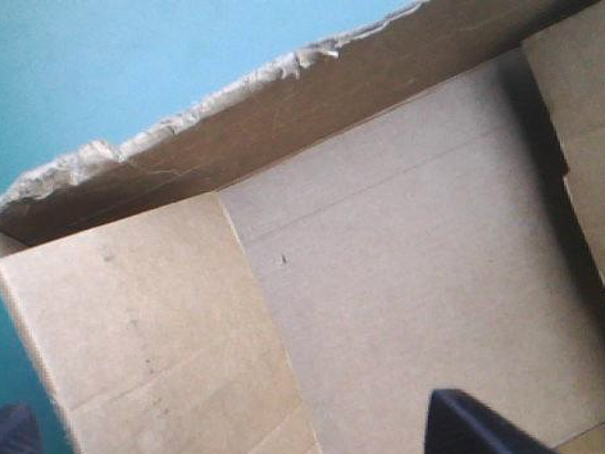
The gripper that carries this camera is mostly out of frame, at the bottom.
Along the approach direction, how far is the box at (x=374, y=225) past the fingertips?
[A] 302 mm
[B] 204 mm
[B] 204 mm

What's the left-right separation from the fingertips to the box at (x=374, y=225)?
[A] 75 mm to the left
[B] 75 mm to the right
[B] 75 mm to the right

